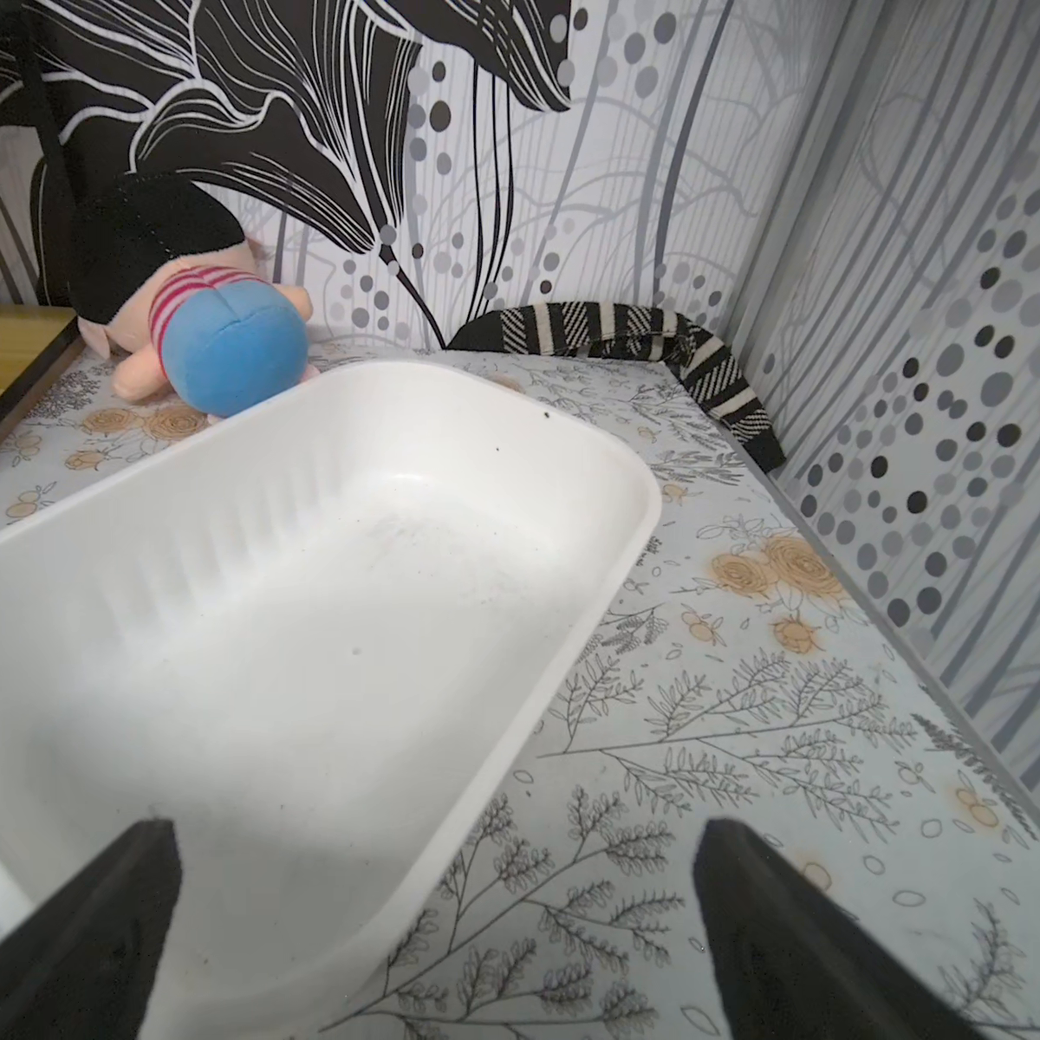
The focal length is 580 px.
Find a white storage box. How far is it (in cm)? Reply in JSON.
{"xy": [269, 644], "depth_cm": 23.7}
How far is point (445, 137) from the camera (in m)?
0.406
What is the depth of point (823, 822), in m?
0.206
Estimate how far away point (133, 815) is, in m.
0.184
